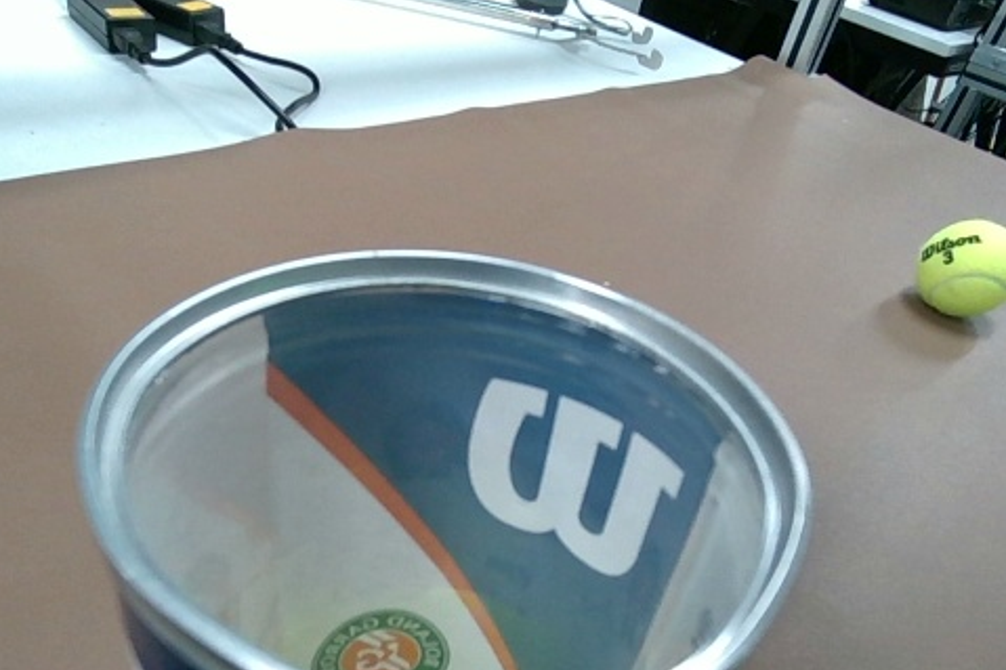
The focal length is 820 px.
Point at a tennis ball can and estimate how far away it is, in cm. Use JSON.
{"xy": [450, 524], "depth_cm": 16.1}
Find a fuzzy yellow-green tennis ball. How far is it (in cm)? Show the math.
Position in the image: (971, 265)
Edges: (971, 221), (971, 316)
Size in pixels = 316 - 221 = 95 px
Real size: about 6.7 cm
Distance = focal length * real size / size in pixels = 820 * 6.7 / 95 = 57.8 cm
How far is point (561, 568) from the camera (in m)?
0.156
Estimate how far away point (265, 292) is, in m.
0.133
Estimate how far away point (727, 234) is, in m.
0.626
